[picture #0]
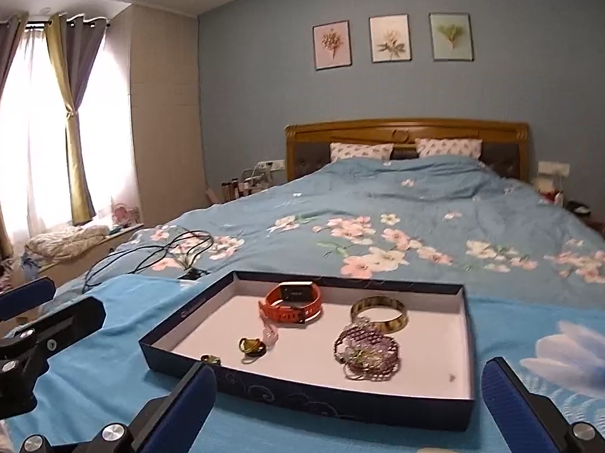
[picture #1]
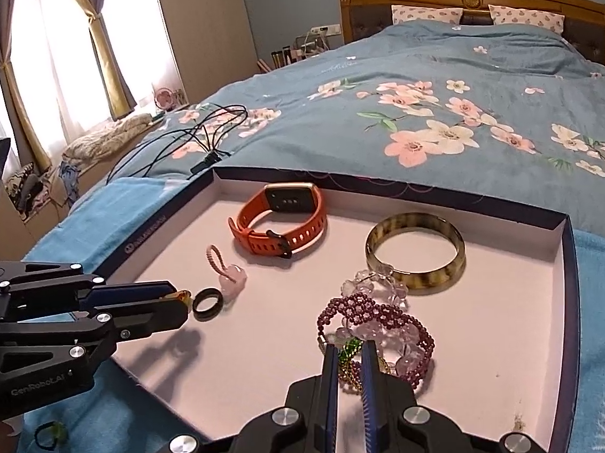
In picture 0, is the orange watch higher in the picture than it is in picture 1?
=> No.
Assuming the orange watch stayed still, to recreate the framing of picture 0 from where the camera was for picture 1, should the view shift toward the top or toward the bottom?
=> Toward the top.
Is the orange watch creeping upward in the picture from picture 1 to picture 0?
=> No.
